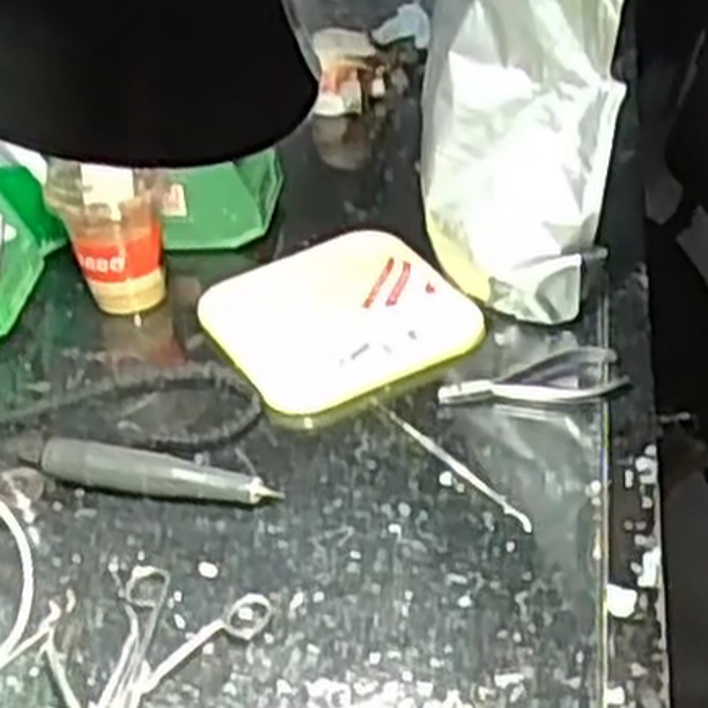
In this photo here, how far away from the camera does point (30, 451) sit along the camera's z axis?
857 mm

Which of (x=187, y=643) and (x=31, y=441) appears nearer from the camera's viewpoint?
(x=187, y=643)

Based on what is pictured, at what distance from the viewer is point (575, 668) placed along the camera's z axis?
2.172 ft

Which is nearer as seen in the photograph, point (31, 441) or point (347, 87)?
point (31, 441)

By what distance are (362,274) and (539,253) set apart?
161 mm

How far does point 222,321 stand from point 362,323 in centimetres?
10.3

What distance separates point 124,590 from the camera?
0.74 m

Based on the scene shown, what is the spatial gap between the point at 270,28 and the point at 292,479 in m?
0.40

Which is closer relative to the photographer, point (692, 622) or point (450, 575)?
point (450, 575)

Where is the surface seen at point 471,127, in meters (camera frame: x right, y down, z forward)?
(0.082, -0.159, 0.880)

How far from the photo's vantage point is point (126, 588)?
0.74 metres

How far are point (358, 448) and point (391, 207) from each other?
0.34 m

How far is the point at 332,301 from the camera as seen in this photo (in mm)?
951

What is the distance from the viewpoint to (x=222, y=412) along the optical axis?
869 millimetres

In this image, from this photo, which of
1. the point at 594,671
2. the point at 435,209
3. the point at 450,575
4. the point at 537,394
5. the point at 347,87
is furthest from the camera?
the point at 347,87

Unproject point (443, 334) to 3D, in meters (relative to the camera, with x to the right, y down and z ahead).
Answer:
(0.065, -0.014, 0.916)

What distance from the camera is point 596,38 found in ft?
2.54

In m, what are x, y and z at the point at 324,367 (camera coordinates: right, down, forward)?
(-0.021, 0.009, 0.895)

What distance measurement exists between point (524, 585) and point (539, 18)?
36.0 centimetres

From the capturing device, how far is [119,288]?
982 millimetres

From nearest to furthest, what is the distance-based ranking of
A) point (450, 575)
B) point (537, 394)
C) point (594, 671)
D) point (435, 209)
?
point (594, 671)
point (450, 575)
point (537, 394)
point (435, 209)

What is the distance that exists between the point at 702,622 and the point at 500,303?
82.6cm

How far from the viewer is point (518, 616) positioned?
0.69 meters
